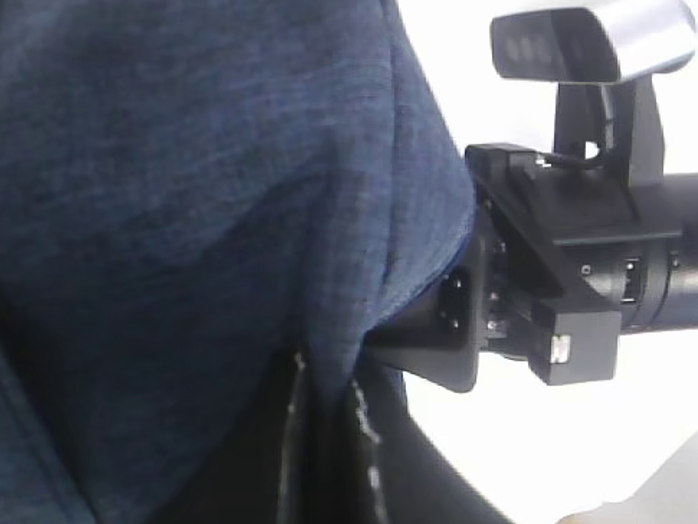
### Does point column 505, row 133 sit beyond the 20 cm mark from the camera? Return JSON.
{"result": true}

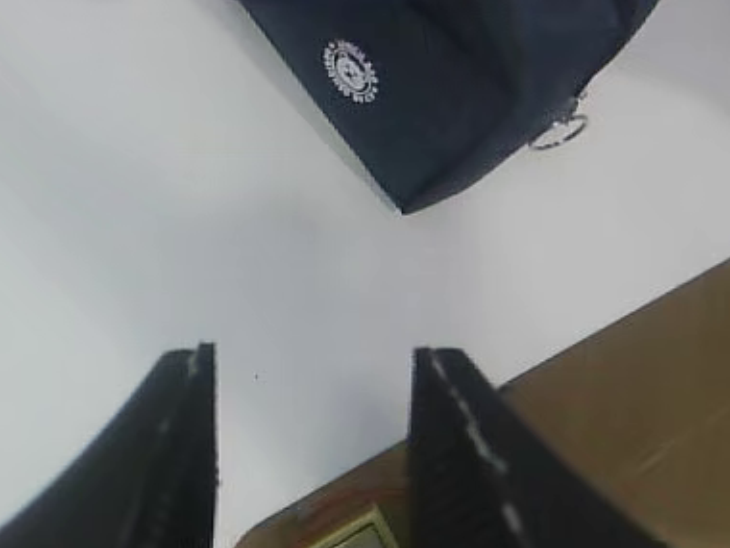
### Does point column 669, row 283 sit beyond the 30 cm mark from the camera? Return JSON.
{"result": true}

